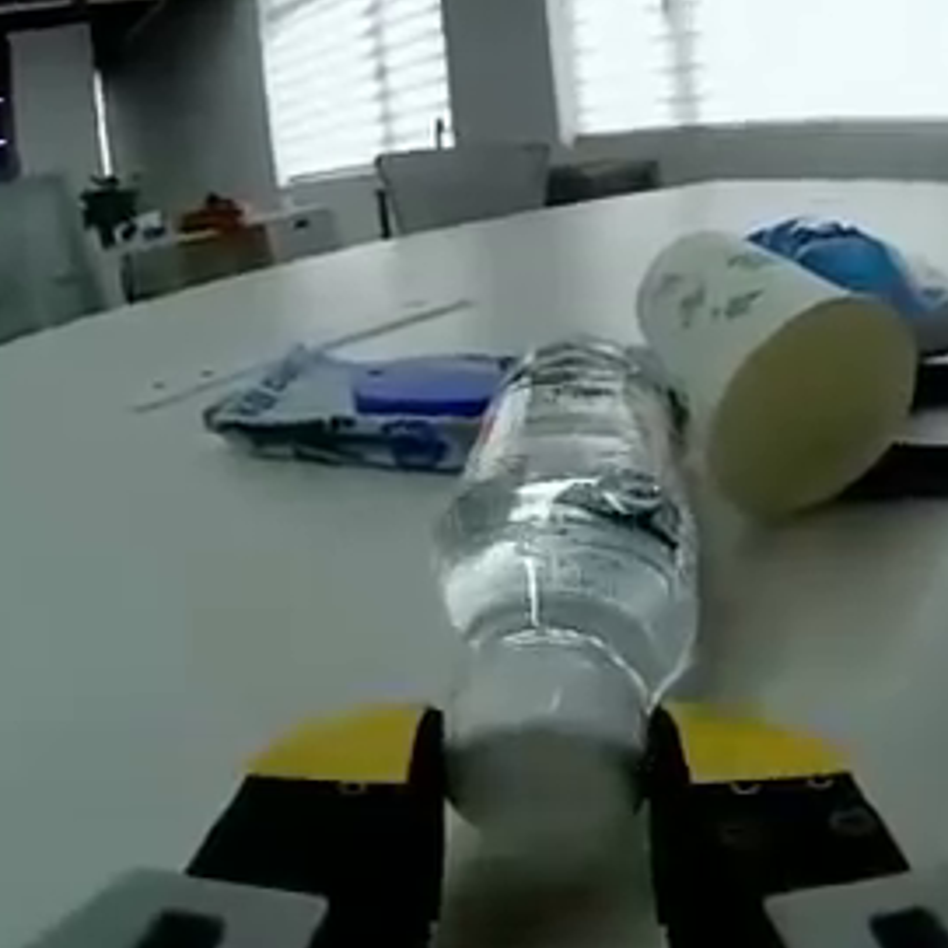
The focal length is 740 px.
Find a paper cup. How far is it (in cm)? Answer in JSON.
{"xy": [792, 369], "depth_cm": 19.4}
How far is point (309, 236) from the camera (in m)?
3.474
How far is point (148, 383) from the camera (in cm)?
48.2
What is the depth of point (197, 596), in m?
0.210
